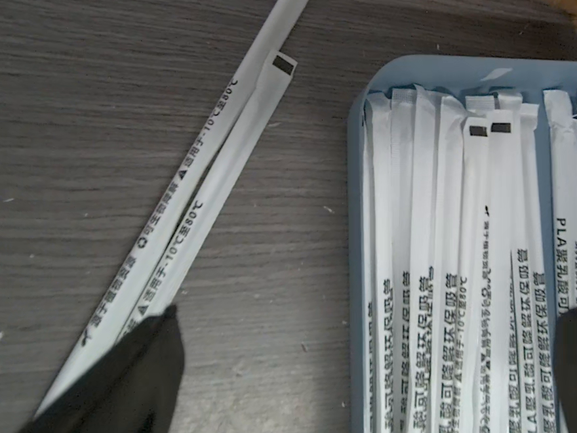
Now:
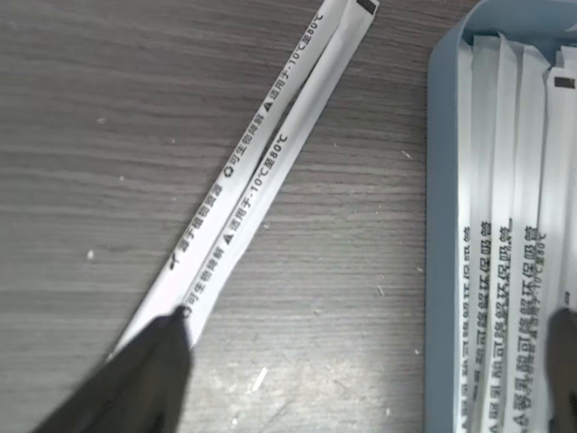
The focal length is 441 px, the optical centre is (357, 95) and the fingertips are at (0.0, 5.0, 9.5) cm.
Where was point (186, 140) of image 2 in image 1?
[99, 212]
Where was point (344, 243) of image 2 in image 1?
[266, 303]
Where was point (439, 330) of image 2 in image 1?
[360, 384]
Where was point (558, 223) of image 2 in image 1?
[478, 267]
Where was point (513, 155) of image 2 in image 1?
[432, 204]
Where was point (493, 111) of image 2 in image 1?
[411, 162]
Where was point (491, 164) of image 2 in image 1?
[409, 215]
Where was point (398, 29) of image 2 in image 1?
[317, 87]
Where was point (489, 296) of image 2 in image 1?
[410, 345]
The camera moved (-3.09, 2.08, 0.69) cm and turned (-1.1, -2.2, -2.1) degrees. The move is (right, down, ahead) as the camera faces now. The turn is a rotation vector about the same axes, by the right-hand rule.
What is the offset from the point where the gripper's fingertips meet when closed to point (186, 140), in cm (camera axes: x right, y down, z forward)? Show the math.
Match in image 1: (99, 212)
Lens distortion: small
With the camera's turn undone = (99, 212) rotated by (1.1, 2.2, 2.1) degrees = (119, 192)
Parallax in x = 119 - 186 = -67 px
Pixels from centre = 119 - 357 = -238 px
Depth = (focal length * move right - pixels from centre * move ahead) / parallax = (441 * (-3.09) - (-238) * 0.69) / (-67) = (-1362.69 - (-164.22)) / (-67) = -1198.47 / (-67) = 17.9 cm
Right of the camera = (x - centre x) * depth / focal length = (186 - 357) * 17.9 / 441 = -6.9 cm
Down from the camera = (y - centre y) * depth / focal length = (140 - 95) * 17.9 / 441 = 1.8 cm
From the fingertips = (right, down, depth) - fingertips = (-6.9, 1.8, 17.9) - (0.0, 5.0, 9.5) = (-6.9, -3.2, 8.4) cm
Between the fingers? no
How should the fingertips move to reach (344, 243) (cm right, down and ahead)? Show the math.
Match in image 1: (266, 303)
Lens distortion: small
With the camera's turn undone = (266, 303) rotated by (1.1, 2.2, 2.1) degrees = (277, 288)
Parallax in x = 277 - 344 = -67 px
Pixels from centre = 277 - 357 = -80 px
Depth = (focal length * move right - pixels from centre * move ahead) / parallax = (441 * (-3.09) - (-80) * 0.69) / (-67) = (-1362.69 - (-55.2)) / (-67) = -1307.49 / (-67) = 19.5 cm
Right of the camera ~ -0.6 cm
Down from the camera ~ 6.1 cm
From the fingertips = (right, down, depth) - fingertips = (-0.6, 6.1, 19.5) - (0.0, 5.0, 9.5) = (-0.6, 1.1, 10.0) cm
Between the fingers? no
